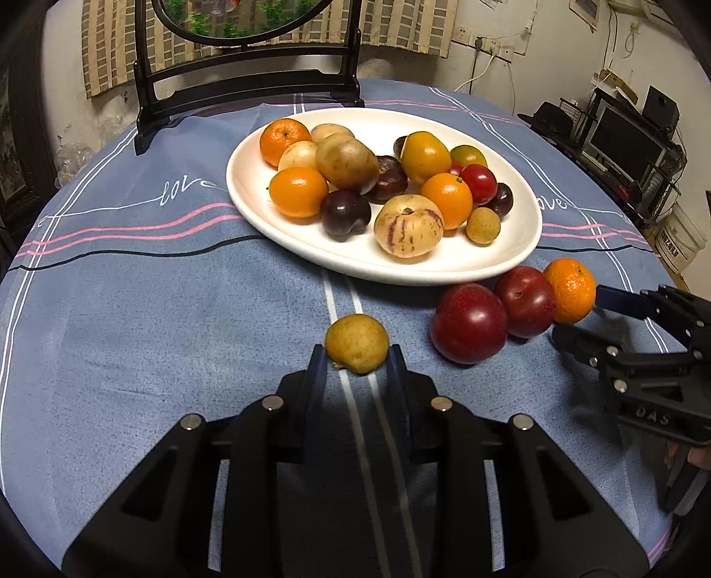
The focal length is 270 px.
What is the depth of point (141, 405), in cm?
9.4
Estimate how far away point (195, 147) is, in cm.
25.1
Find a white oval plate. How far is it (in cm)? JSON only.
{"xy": [455, 259], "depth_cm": 17.1}
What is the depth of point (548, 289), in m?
0.12
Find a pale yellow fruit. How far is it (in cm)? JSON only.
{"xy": [302, 153], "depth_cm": 17.4}
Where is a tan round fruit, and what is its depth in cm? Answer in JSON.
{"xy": [356, 342], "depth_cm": 11.3}
